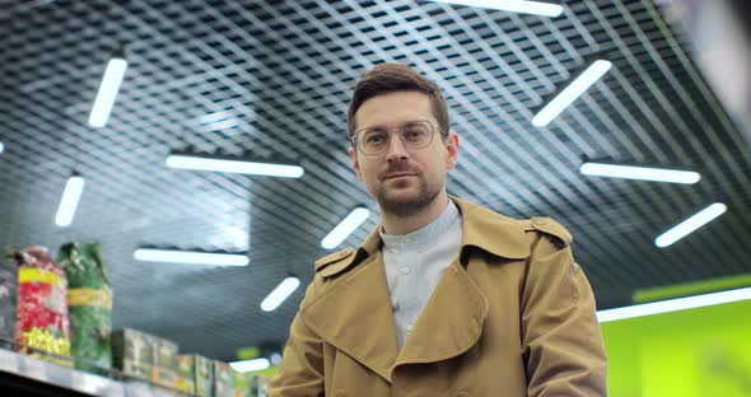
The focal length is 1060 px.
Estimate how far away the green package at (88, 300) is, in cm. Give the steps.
Opposite edges: (79, 243), (99, 373)
Actual size ≈ 34.7 cm
Size in pixels = √((99 - 79)² + (373 - 243)²) = 132 px
Depth = focal length · actual size / size in pixels = 1060 · 34.7 / 132 = 278.7 cm
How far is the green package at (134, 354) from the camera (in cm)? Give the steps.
Opposite edges: (132, 328), (132, 376)
Actual size ≈ 13.0 cm
Size in pixels = 376 - 328 = 48 px
Depth = focal length · actual size / size in pixels = 1060 · 13.0 / 48 = 287.1 cm
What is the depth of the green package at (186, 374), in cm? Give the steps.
Opposite edges: (185, 353), (185, 392)
Actual size ≈ 11.6 cm
Size in pixels = 392 - 353 = 39 px
Depth = focal length · actual size / size in pixels = 1060 · 11.6 / 39 = 315.3 cm
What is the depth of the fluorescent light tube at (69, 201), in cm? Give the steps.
Opposite edges: (78, 175), (61, 227)
Actual size ≈ 35.3 cm
Size in pixels = √((78 - 61)² + (227 - 175)²) = 55 px
Depth = focal length · actual size / size in pixels = 1060 · 35.3 / 55 = 680.3 cm
